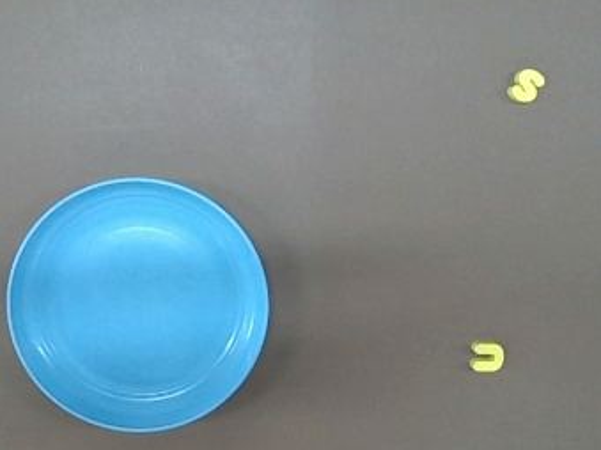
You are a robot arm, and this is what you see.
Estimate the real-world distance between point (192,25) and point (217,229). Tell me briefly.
Point (192,25) and point (217,229) are 0.154 m apart.

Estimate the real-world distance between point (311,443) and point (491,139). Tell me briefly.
Point (311,443) and point (491,139) are 0.282 m apart.

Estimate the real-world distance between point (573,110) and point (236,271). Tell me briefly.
Point (573,110) and point (236,271) are 0.287 m apart.

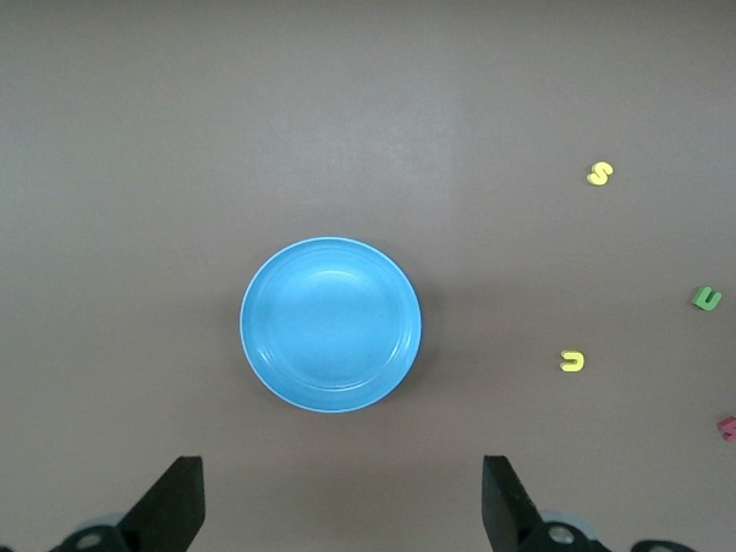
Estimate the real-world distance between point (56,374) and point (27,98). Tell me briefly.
Point (56,374) and point (27,98) are 0.310 m apart.

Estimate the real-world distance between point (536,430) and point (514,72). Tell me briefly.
Point (536,430) and point (514,72) are 0.408 m apart.

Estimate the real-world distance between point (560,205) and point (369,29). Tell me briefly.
Point (560,205) and point (369,29) are 0.279 m apart.

